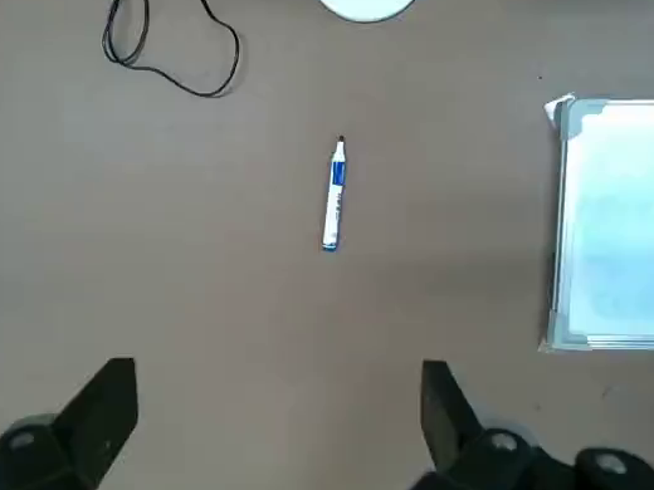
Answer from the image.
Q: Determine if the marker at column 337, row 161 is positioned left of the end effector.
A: No.
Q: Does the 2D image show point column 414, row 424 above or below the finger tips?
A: Below.
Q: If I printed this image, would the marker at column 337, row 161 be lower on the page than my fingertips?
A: No.
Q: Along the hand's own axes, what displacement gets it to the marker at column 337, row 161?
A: Right by 1.4 in, up by 2.1 in, forward by 16.9 in.
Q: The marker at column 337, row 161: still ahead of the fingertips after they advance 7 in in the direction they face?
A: Yes.
